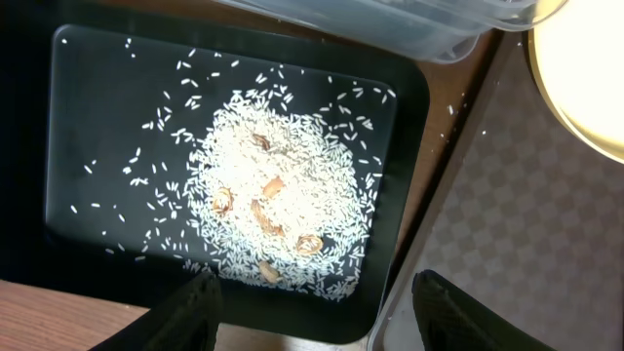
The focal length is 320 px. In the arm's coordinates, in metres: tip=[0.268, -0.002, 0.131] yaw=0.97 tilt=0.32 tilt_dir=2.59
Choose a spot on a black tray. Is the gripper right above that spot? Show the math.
Black tray: pixel (49, 259)
Going straight down, the gripper lands at: (315, 197)
Gap right in the image ≈ -0.203 m
Gap up in the image ≈ -0.052 m
Image right, in the arm's axes = (cos(yaw), sin(yaw)) = (cos(0.97), sin(0.97)) = (0.565, 0.825)
Image up, in the arm's axes = (-sin(yaw), cos(yaw)) = (-0.825, 0.565)
Move = gap right · image right + gap up · image up = -0.203 · (0.565, 0.825) + (-0.052) · (-0.825, 0.565) = (-0.072, -0.197) m
Goal = tip + move = (0.268, -0.002) + (-0.072, -0.197) = (0.196, -0.199) m
Distance to move = √((-0.072)² + (-0.197)²) = 0.210 m
Lined up (within 0.02 m)? 0.210 ≥ 0.02, so no
